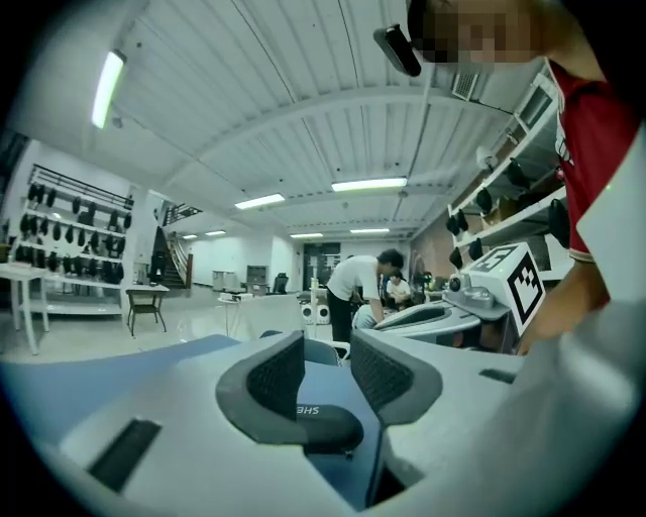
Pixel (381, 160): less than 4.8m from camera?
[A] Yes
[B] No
A
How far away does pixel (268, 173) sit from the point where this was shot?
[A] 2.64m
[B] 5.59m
A
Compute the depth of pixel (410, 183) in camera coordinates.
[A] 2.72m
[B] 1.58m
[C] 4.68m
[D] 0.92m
A
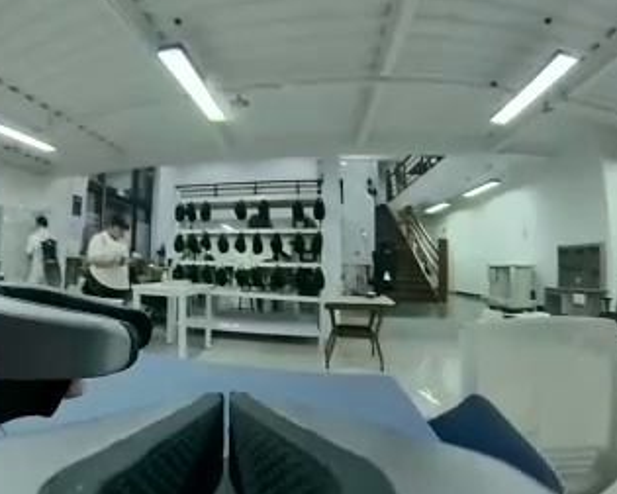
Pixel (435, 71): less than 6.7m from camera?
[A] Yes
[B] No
A
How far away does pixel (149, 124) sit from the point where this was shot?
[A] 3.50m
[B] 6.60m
A
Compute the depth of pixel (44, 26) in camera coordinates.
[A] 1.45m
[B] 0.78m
A
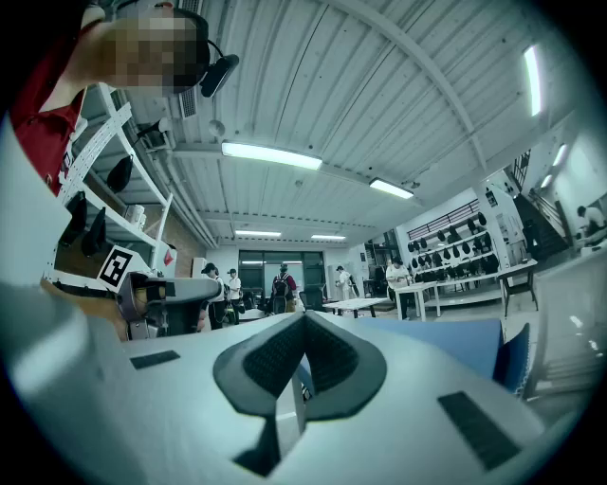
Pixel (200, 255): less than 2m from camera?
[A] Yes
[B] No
B
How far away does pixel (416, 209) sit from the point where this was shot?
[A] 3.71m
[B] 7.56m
A
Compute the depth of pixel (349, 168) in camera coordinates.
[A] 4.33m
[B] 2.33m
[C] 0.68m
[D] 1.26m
B
